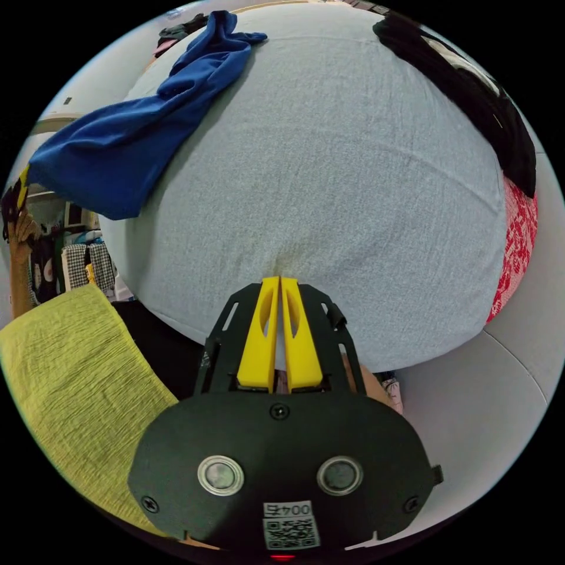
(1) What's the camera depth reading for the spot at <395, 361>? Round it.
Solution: 7in.
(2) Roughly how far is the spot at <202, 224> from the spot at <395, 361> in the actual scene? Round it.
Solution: 12in.
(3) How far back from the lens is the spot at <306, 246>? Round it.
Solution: 6in.
